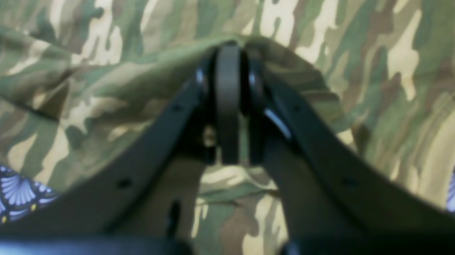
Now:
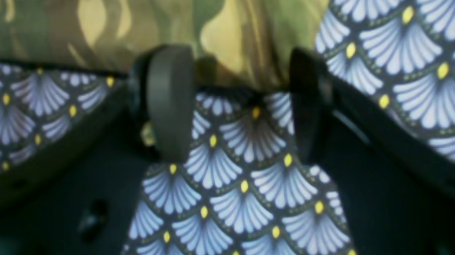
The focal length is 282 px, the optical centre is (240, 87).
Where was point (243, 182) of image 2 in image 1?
out of view
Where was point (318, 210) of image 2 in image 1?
out of view
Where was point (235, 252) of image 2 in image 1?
out of view
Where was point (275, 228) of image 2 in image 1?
out of view
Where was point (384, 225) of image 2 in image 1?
on the gripper
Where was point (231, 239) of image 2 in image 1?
out of view
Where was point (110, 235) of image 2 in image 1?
on the gripper
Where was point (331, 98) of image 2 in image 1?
on the gripper
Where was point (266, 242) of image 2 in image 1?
out of view
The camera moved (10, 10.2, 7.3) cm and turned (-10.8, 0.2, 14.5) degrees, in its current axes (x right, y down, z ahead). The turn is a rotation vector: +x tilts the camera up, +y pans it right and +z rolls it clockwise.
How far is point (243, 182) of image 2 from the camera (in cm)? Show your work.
Same point in image 1: out of view, so can't triangulate
Depth ~ 14.4 cm
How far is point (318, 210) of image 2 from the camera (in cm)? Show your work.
Same point in image 1: out of view, so can't triangulate
Depth ~ 14.1 cm
